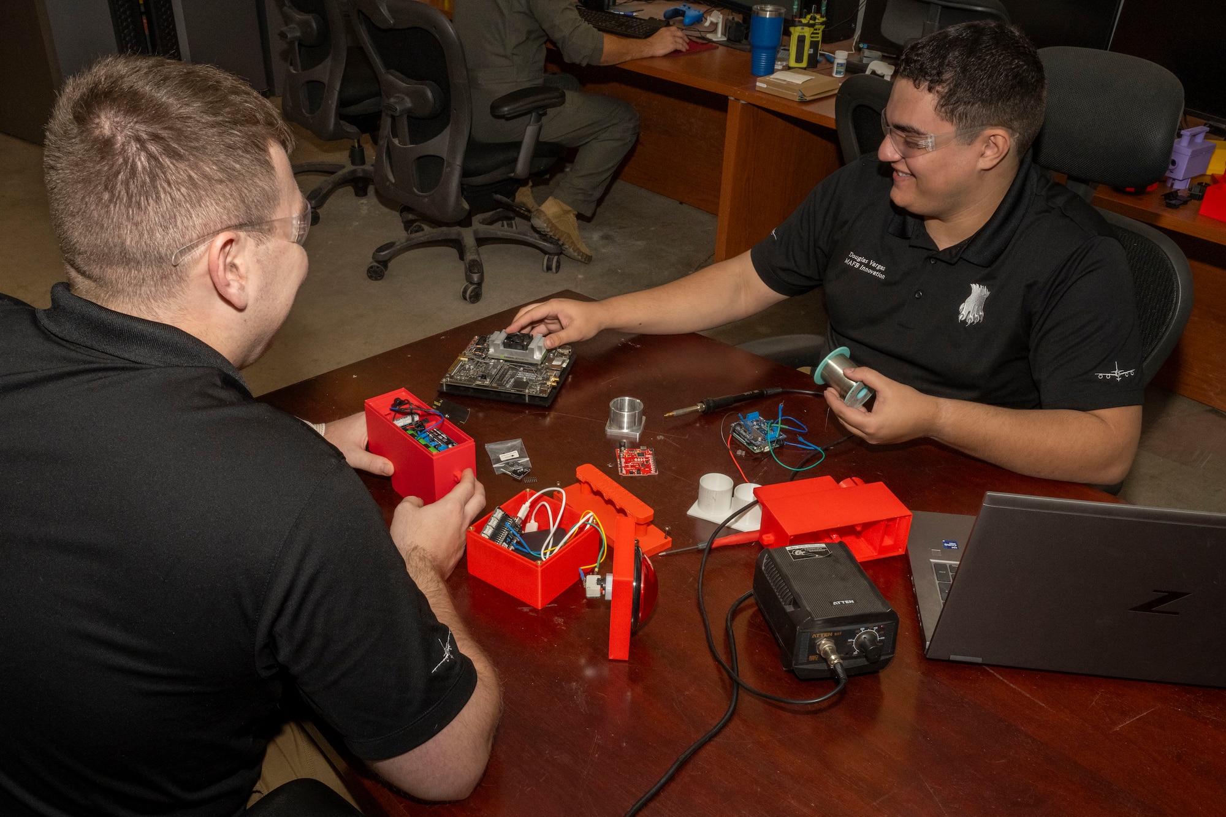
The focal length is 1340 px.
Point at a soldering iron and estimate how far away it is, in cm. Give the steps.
Position in the image: (734, 400)
Edge pixels: (664, 415), (819, 391)
Size in the image = √((819 - 664)² + (415 - 391)²) = 157 px
Physical size ≈ 17.8 cm
Depth = focal length × physical size / size in the image = 1340 × 17.8 / 157 = 151.9 cm
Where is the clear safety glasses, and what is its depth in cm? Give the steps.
Position in the image: (270, 227)
Edge pixels: (170, 257), (309, 220)
Size in the image = √((309 - 170)² + (257 - 220)²) = 144 px
Physical size ≈ 12.5 cm
Depth = focal length × physical size / size in the image = 1340 × 12.5 / 144 = 116.3 cm
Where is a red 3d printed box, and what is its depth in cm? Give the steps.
Position in the image: (835, 515)
Edge pixels: (761, 507), (909, 525)
Size in the image = √((909 - 761)² + (525 - 507)²) = 149 px
Physical size ≈ 14.8 cm
Depth = focal length × physical size / size in the image = 1340 × 14.8 / 149 = 133.1 cm
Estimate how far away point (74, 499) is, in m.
1.018
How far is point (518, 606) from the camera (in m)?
1.269
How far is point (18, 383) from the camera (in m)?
1.058
